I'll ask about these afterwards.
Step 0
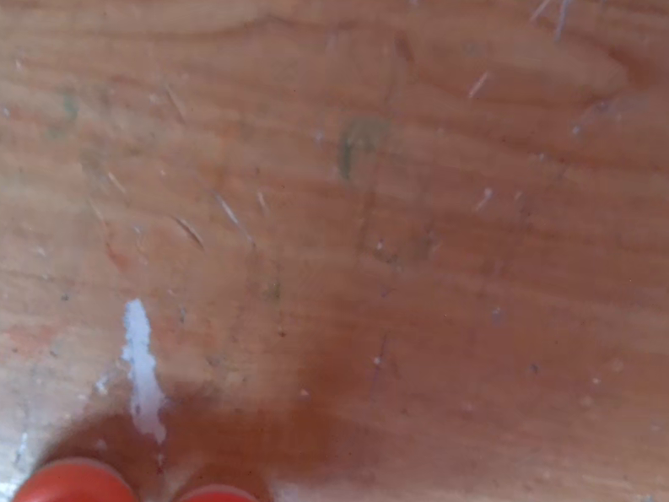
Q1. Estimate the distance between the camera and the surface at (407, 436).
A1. The distance from the camera to the surface at (407, 436) is 121 mm.

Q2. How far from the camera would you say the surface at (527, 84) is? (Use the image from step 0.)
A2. The photo places the surface at (527, 84) at a depth of 119 mm.

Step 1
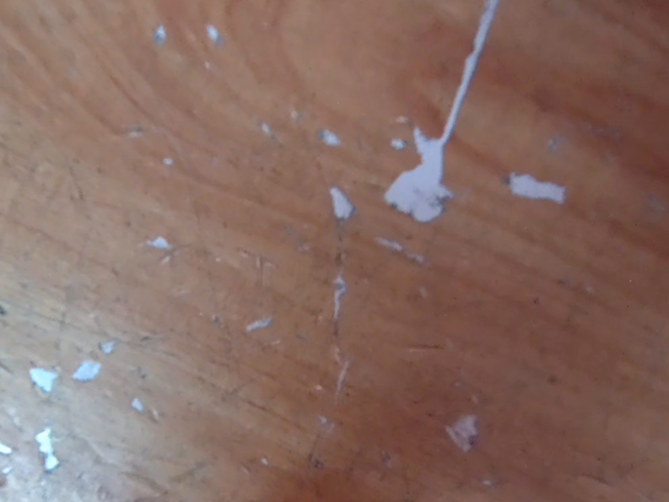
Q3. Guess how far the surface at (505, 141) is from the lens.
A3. From the lens, the surface at (505, 141) is about 107 mm away.

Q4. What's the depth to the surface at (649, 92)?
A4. As far as I can tell, the surface at (649, 92) is 110 mm from the camera.

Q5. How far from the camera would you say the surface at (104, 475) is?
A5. The camera depth at the surface at (104, 475) is 99 mm.

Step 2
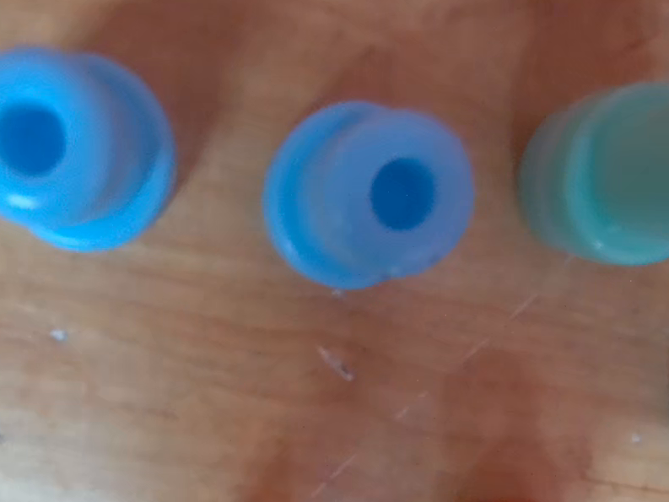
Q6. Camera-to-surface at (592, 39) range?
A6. The camera depth at the surface at (592, 39) is 111 mm.

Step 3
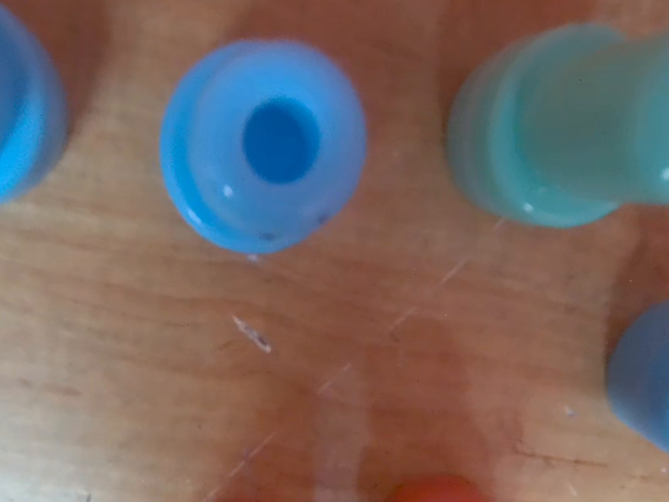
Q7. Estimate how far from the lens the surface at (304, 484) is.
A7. The surface at (304, 484) lies at roughly 102 mm from the camera.

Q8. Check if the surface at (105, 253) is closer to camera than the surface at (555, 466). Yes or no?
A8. yes

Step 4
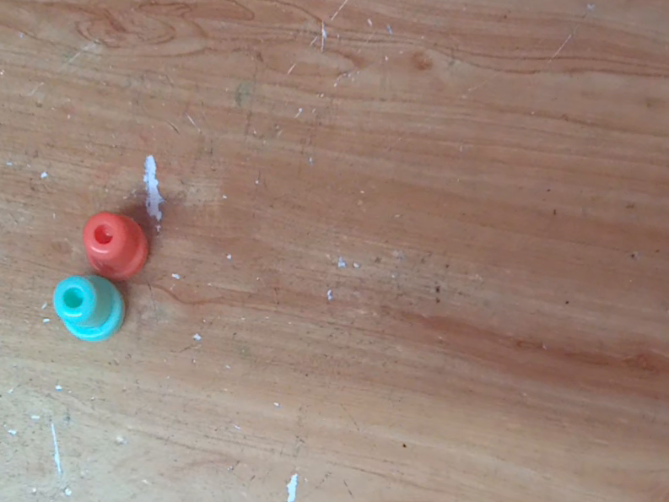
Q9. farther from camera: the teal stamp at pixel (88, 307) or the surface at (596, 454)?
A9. Between the teal stamp at pixel (88, 307) and the surface at (596, 454), the object deeper in the scene is the surface at (596, 454).

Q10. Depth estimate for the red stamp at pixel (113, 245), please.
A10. The camera's distance to the red stamp at pixel (113, 245) comes out to 213 mm.

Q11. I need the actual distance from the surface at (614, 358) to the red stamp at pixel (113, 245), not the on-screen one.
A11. Straight-line distance, the surface at (614, 358) to the red stamp at pixel (113, 245): 222 mm.

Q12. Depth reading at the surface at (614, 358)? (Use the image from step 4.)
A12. The camera's distance to the surface at (614, 358) comes out to 269 mm.

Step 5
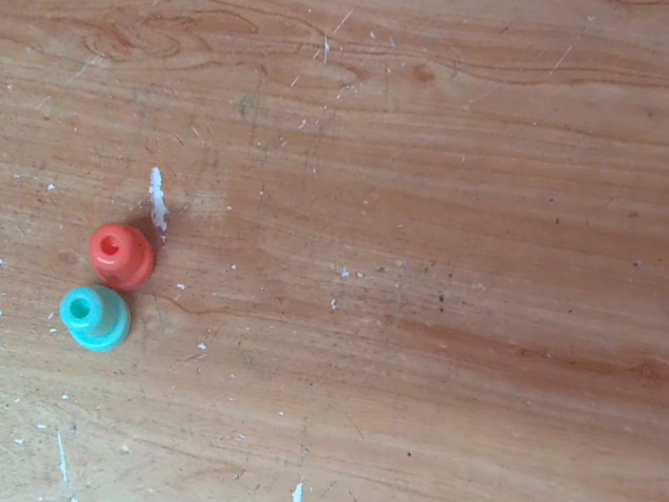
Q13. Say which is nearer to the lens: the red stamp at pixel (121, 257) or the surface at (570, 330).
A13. Depth-wise, of the red stamp at pixel (121, 257) and the surface at (570, 330), the nearer is the red stamp at pixel (121, 257).

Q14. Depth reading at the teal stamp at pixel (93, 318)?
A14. From the lens, the teal stamp at pixel (93, 318) is about 209 mm away.

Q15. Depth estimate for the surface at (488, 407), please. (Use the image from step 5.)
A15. The distance from the camera to the surface at (488, 407) is 257 mm.

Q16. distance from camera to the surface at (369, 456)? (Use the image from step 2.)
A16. In camera coordinates, the surface at (369, 456) has a depth of 108 mm.

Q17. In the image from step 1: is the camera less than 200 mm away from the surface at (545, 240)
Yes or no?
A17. yes

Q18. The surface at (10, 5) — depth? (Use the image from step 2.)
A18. From the lens, the surface at (10, 5) is about 91 mm away.

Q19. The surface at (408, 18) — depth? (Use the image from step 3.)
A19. Looking through the camera, the surface at (408, 18) is about 97 mm away.

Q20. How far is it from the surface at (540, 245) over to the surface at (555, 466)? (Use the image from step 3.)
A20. The straight-line distance between the surface at (540, 245) and the surface at (555, 466) is 41 mm.

